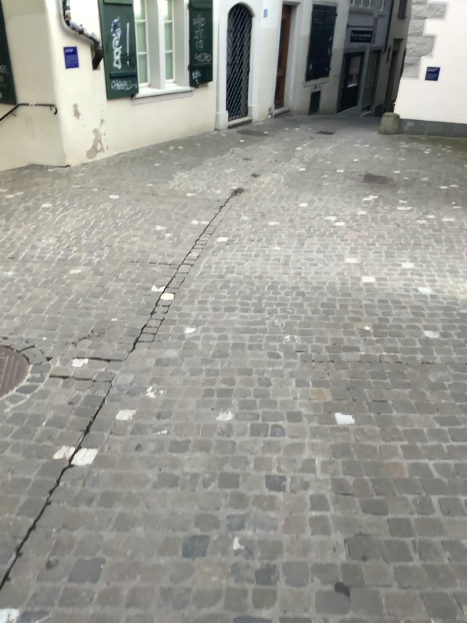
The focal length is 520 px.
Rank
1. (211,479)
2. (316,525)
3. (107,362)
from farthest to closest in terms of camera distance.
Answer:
1. (107,362)
2. (211,479)
3. (316,525)

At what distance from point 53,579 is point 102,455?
0.61 meters

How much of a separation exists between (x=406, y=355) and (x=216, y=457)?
1388 mm

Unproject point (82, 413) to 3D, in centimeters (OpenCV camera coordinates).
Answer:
(-72, 53, 249)

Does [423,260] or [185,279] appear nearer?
[185,279]

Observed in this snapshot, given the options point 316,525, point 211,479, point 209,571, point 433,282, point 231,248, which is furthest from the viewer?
point 231,248

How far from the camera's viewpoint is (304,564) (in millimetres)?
1677

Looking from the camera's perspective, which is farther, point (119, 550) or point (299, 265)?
point (299, 265)

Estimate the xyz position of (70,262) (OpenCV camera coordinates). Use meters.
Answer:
(-1.36, -0.35, 4.32)

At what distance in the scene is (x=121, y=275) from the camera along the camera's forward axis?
13.5 feet

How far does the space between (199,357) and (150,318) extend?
0.63m

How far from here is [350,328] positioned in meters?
3.32

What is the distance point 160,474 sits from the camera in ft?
6.86

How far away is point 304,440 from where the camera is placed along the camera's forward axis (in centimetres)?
228

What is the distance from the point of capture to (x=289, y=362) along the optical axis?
293cm

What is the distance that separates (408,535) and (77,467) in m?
1.30

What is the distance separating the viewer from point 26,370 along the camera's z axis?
9.25ft

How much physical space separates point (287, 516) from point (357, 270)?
8.85ft

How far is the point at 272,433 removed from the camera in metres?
2.33

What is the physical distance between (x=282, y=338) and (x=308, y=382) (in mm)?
521

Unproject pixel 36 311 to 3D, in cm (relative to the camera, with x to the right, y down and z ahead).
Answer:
(-133, 5, 350)

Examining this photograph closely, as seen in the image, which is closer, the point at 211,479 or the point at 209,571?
the point at 209,571

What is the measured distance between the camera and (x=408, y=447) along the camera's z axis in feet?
7.28
